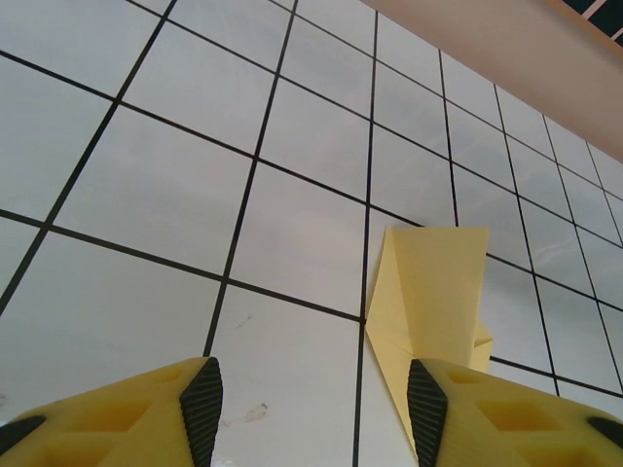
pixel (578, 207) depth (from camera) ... 49 cm
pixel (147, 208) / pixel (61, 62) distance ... 12 cm
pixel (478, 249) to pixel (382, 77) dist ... 24 cm
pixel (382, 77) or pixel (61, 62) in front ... pixel (61, 62)
